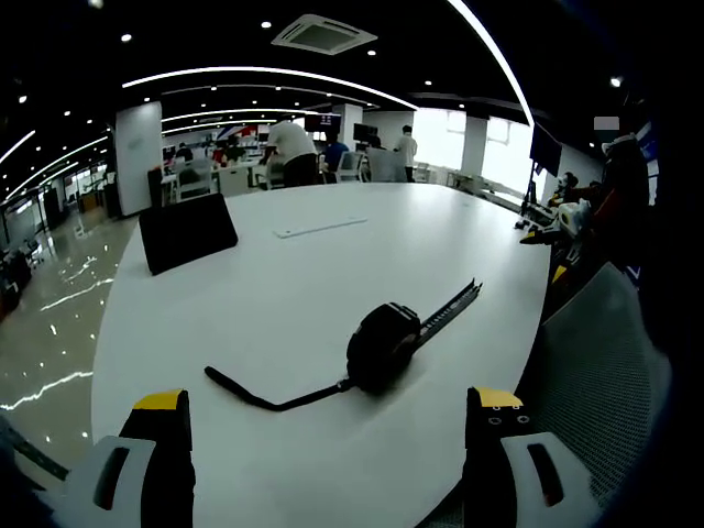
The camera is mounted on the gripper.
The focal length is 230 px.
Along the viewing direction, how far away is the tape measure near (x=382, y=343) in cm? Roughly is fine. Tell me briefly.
The tape measure near (x=382, y=343) sits 21 centimeters from the camera.
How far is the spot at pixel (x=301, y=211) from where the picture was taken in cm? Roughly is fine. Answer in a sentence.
The spot at pixel (x=301, y=211) is at a depth of 76 centimeters.
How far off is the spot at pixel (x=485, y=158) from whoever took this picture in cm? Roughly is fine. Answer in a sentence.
From the lens, the spot at pixel (x=485, y=158) is about 408 centimeters away.
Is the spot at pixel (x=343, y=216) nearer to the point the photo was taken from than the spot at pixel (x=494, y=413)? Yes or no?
No.
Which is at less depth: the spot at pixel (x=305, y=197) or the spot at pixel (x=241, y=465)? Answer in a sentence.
In the comparison between the spot at pixel (x=305, y=197) and the spot at pixel (x=241, y=465), the closer to the camera is the spot at pixel (x=241, y=465).
